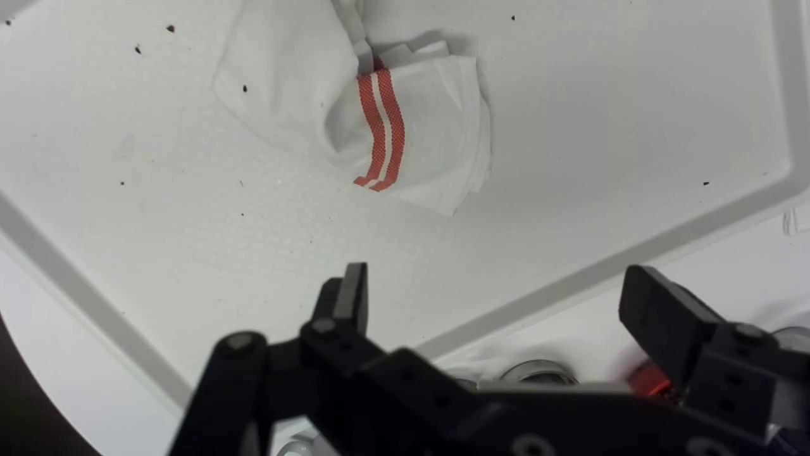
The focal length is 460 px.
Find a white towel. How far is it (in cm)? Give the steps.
Pixel: (296, 67)
Edge pixels: (233, 32), (490, 158)
Apparent size = √((490 - 233)² + (158 - 32)²) = 286 px
Physical size ≈ 22.5 cm
Distance from the camera = focal length × physical size / apparent size = 460 × 22.5 / 286 = 36.2 cm
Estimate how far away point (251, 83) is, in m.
0.358
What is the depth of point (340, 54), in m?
0.352
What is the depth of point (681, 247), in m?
0.437
